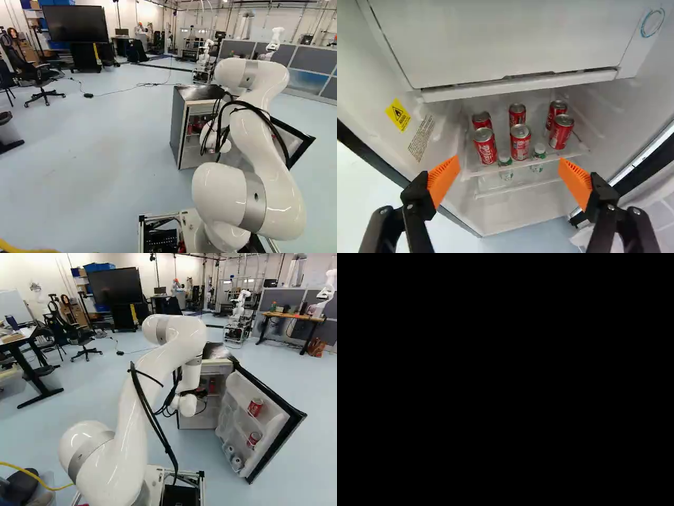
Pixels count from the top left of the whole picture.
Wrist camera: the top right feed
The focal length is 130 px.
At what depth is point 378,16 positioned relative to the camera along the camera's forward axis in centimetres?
11.4

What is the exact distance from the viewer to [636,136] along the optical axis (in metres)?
0.256

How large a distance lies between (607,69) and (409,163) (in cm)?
35.1

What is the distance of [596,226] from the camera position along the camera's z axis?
0.090 metres

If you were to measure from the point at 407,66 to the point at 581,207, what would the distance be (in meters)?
0.256

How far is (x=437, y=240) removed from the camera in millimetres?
534

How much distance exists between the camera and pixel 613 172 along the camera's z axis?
1.069 feet

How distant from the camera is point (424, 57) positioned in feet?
0.494

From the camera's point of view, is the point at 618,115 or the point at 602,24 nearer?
the point at 602,24

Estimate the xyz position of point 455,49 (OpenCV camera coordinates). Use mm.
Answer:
(-67, -99, 152)

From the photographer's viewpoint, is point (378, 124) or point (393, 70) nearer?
point (378, 124)

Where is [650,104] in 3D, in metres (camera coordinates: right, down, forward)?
(0.255, -0.049, 0.222)

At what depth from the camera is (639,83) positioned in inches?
9.13

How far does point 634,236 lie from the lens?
0.084 meters

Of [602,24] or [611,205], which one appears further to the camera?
[602,24]

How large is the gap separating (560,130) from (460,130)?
293 mm

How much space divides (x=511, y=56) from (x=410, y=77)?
136 millimetres
